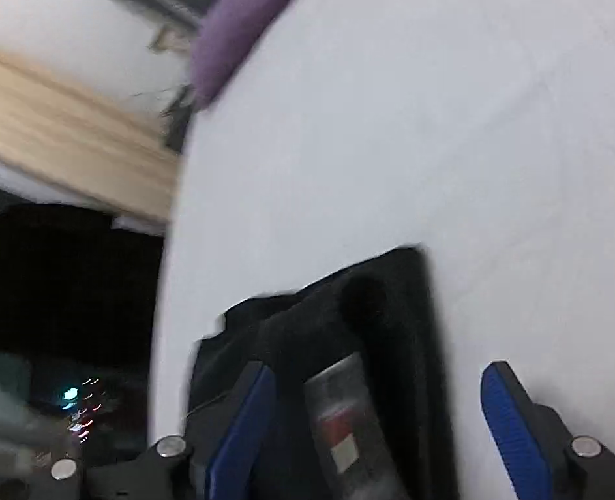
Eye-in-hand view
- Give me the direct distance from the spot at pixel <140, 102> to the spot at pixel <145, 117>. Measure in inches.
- Looks like 4.2 in.
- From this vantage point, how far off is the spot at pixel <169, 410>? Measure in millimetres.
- Roughly 503 mm from the viewpoint.
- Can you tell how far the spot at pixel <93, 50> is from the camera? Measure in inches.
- Around 71.0 in.
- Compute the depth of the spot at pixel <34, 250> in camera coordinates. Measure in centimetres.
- Looks like 113.7 cm.
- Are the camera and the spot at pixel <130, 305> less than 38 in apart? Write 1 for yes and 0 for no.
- 0
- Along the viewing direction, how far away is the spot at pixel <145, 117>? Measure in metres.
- Maybe 2.136 m.
